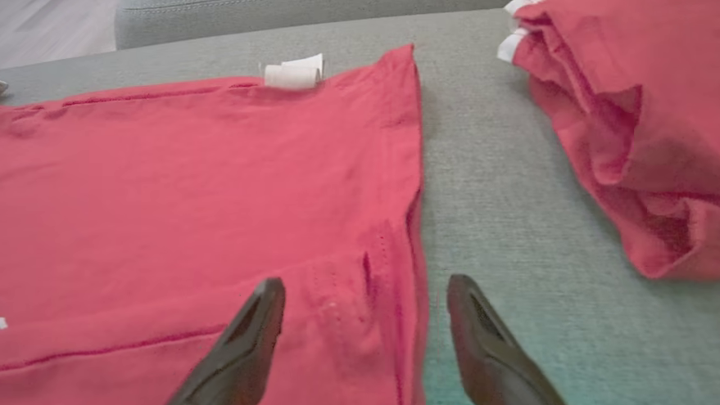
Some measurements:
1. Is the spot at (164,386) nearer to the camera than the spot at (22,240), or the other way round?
the spot at (164,386)
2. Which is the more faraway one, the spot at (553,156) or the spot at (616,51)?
the spot at (553,156)
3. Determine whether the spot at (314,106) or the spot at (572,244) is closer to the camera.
the spot at (572,244)
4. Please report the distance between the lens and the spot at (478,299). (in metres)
0.09 m
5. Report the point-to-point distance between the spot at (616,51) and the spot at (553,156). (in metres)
0.04 m
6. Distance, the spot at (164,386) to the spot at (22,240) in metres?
0.10 m
